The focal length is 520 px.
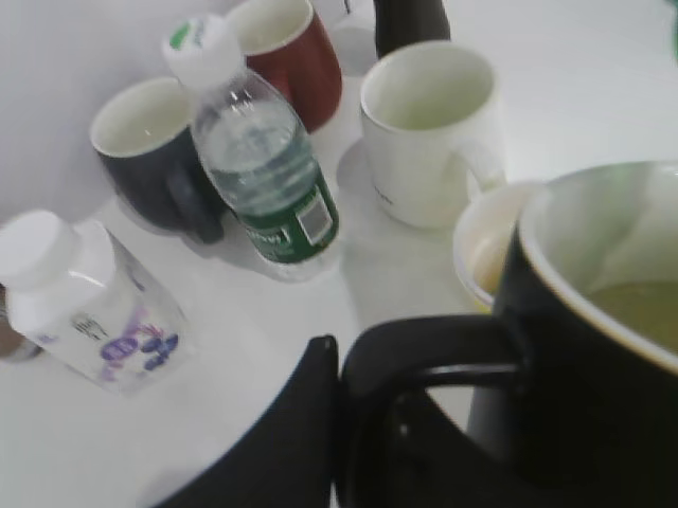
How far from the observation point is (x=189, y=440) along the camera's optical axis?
300mm

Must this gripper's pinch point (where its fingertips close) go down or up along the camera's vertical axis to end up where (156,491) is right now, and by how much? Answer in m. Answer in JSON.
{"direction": "down", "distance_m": 0.105}

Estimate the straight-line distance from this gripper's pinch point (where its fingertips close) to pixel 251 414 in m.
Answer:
0.198

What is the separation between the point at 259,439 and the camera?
0.077m

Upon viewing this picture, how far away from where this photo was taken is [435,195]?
0.313 meters

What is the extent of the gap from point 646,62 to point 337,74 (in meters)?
0.232

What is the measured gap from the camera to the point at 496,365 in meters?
0.082

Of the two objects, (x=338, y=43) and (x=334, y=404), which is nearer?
(x=334, y=404)

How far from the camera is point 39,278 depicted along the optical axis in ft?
0.822

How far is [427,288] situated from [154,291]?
16.3cm

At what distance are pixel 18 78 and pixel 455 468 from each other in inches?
15.35

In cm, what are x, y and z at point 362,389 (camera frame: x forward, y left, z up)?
(8.5, -0.4, -2.5)

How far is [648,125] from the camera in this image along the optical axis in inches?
13.91

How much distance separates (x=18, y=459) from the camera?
0.317m

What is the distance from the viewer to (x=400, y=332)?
92 mm

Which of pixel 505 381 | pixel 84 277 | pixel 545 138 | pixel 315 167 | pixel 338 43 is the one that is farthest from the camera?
pixel 338 43

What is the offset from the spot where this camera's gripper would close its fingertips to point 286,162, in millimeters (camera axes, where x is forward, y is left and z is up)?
(150, 30, 73)

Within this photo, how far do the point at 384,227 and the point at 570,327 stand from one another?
0.918 ft

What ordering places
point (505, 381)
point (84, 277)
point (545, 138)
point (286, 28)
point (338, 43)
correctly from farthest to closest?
point (338, 43), point (286, 28), point (545, 138), point (84, 277), point (505, 381)

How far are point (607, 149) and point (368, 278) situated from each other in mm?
182

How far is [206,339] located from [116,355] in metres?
0.059

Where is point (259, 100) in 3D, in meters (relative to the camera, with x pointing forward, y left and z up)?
(0.256, 0.039, 0.067)

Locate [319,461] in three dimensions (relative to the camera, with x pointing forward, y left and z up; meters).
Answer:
(0.072, 0.003, -0.031)

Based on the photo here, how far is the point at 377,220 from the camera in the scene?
362 mm

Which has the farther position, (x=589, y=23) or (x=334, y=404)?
(x=589, y=23)

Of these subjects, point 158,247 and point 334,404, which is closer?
point 334,404

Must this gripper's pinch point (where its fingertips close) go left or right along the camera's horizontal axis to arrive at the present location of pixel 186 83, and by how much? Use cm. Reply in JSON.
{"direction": "left", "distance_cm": 7.1}
